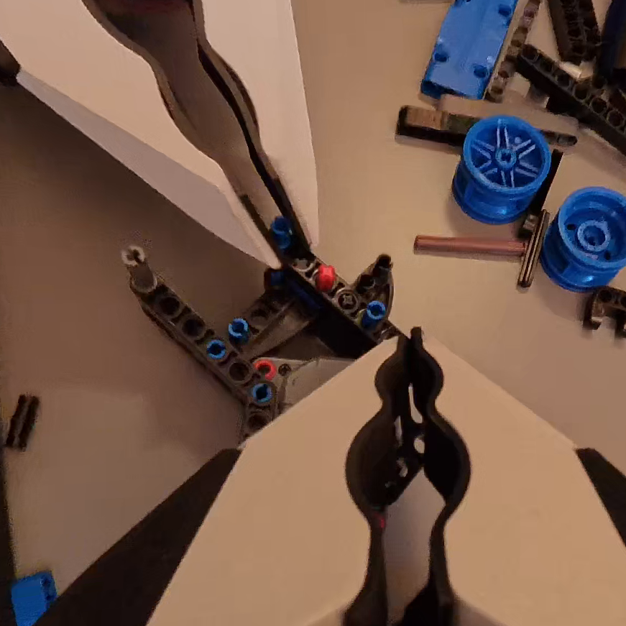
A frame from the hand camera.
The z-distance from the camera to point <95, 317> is 20.3cm.
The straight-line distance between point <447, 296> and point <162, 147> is 10.3cm.
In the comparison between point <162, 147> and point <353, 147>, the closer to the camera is point <162, 147>.
